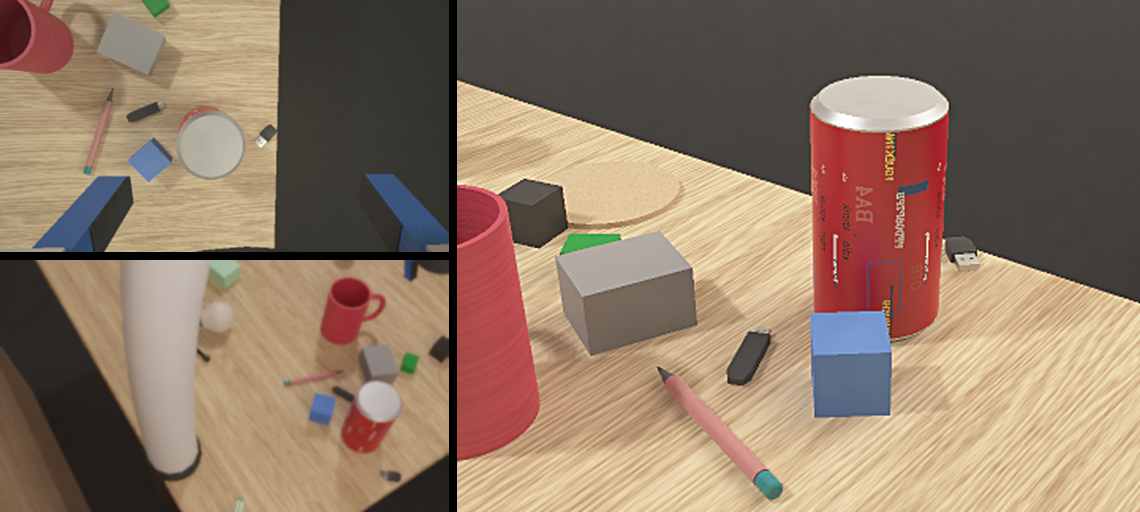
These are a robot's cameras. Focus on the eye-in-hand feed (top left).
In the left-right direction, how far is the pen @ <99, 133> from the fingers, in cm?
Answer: 17.5 to the left
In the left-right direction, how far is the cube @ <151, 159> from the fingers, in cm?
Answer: 11.0 to the left
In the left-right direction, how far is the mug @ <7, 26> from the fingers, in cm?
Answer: 26.0 to the left
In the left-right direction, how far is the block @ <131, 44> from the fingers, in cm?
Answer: 12.5 to the left
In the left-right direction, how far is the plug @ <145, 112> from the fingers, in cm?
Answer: 12.2 to the left
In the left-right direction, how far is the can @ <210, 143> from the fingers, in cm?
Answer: 3.3 to the left
